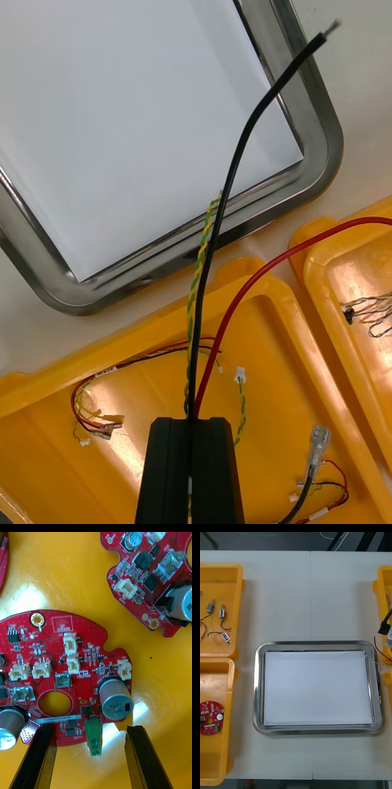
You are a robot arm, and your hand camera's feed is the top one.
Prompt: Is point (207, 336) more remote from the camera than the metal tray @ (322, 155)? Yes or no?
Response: yes

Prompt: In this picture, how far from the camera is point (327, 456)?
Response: It's about 34.6cm away.

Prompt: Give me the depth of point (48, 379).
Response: Around 24.6cm.

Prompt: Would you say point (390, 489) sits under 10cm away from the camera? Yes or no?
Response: no

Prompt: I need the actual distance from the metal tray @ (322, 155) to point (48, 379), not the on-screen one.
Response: It comes to 25.6cm.

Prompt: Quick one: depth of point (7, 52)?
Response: Close to 23.7cm.

